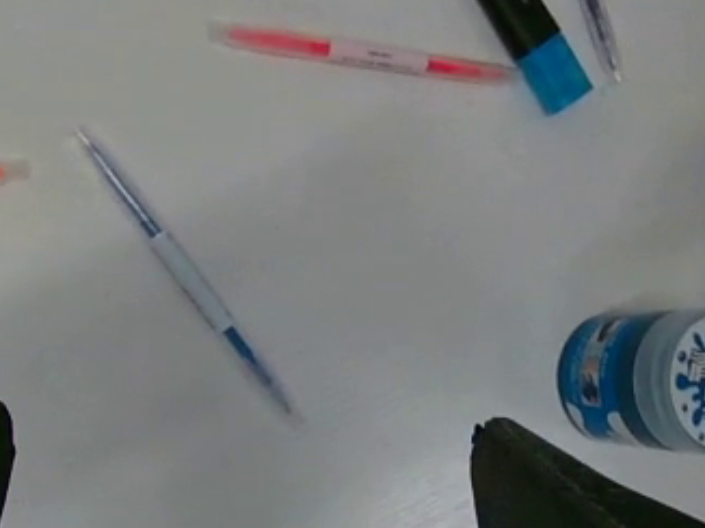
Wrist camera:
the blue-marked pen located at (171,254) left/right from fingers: Left: 3.6 cm
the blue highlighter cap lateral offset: Right: 14.0 cm
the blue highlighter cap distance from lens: 40.3 cm
